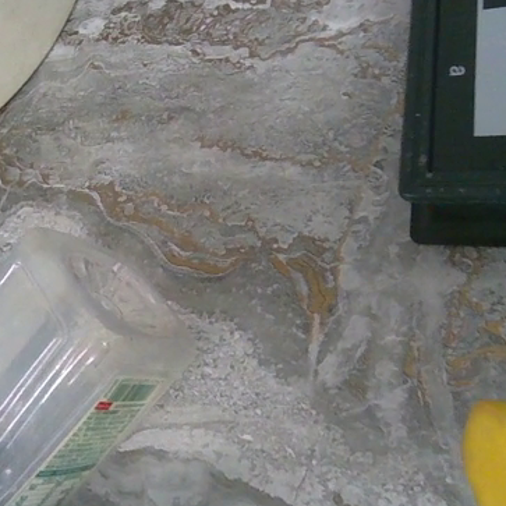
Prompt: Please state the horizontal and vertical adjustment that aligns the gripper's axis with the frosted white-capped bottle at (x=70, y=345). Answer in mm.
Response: left 36 mm / down 25 mm

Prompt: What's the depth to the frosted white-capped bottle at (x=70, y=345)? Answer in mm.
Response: around 156 mm

